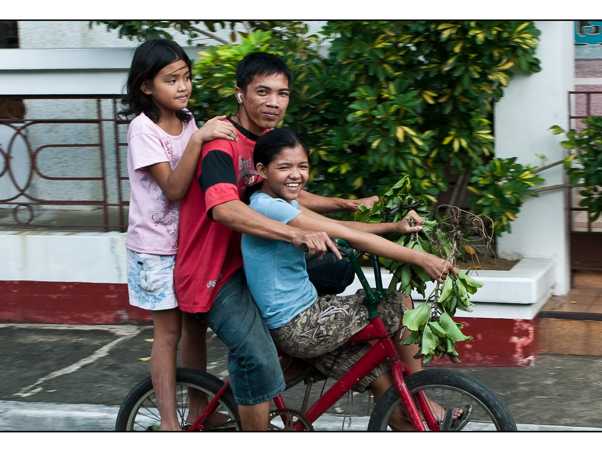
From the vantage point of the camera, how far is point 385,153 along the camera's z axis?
13.6ft

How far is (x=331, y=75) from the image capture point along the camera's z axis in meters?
4.51

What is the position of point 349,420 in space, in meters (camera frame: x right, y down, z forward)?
(0.26, 1.07, 3.56)

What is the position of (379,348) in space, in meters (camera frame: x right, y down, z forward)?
(0.32, 0.50, 2.66)

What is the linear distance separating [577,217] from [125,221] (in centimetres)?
356

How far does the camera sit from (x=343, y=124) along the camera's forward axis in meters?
4.40

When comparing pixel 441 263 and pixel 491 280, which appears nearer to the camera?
pixel 441 263

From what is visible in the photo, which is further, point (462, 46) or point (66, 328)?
point (66, 328)

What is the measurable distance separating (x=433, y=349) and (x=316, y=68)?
8.56ft

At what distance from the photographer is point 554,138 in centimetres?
468

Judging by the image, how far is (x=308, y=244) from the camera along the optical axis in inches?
90.0

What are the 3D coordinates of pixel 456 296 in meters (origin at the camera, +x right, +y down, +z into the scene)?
(0.59, 0.27, 2.48)

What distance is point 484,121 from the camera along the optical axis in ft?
14.6

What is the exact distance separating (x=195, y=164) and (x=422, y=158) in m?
2.23

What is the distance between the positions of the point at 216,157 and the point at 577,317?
9.97 ft

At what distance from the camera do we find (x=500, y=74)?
4411mm

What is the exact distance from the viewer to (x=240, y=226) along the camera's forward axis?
2.43 meters

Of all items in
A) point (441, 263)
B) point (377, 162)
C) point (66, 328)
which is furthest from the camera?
point (66, 328)

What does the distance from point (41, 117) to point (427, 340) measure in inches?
206

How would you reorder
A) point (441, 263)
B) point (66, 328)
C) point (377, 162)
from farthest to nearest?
point (66, 328)
point (377, 162)
point (441, 263)

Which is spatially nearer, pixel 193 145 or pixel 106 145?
pixel 193 145

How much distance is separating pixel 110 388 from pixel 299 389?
1.24 m

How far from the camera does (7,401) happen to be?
405cm
